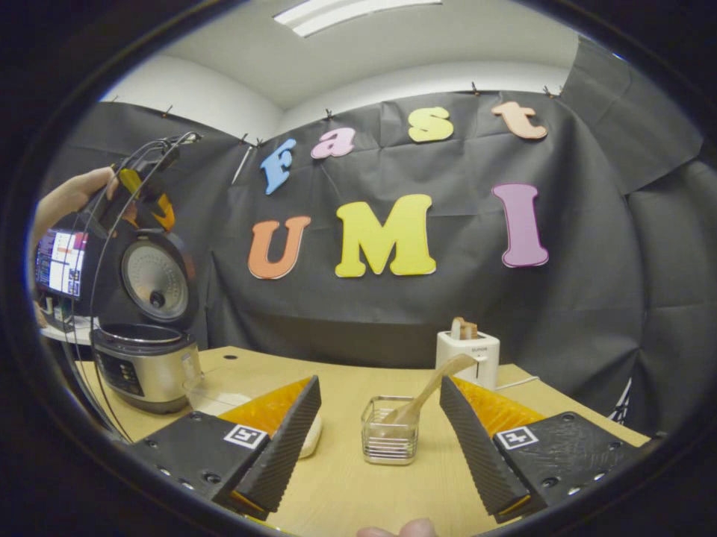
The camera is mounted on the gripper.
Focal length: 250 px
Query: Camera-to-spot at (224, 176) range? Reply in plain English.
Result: 1179 mm or so.
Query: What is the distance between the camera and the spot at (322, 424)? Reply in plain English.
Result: Somewhere near 384 mm.
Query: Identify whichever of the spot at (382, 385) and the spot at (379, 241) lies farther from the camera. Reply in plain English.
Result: That would be the spot at (379, 241).
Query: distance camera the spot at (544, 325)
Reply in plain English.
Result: The spot at (544, 325) sits about 577 mm away.
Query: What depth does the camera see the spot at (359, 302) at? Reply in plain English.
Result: It's 833 mm away.
